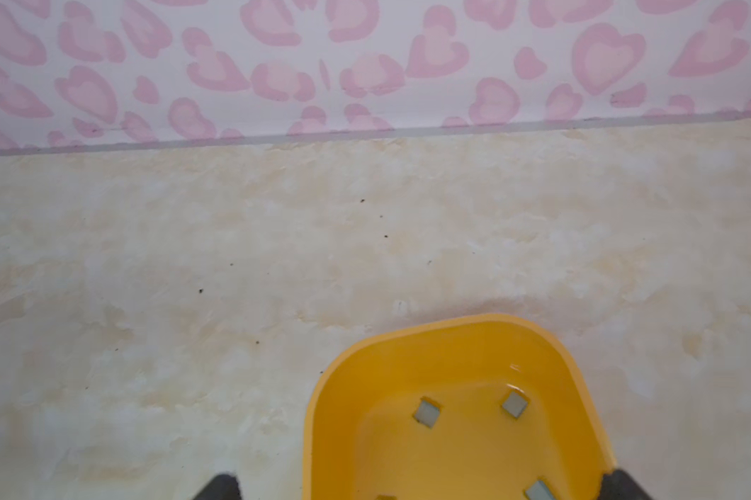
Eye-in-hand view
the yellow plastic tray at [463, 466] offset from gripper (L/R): 3.5 cm right
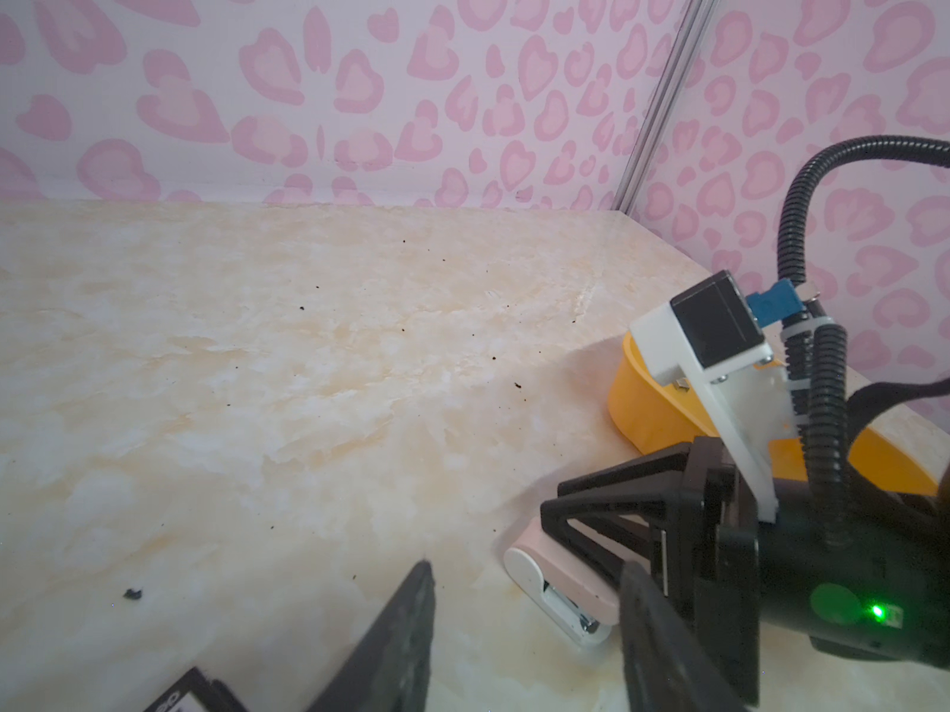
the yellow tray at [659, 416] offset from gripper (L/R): 10.2 cm right
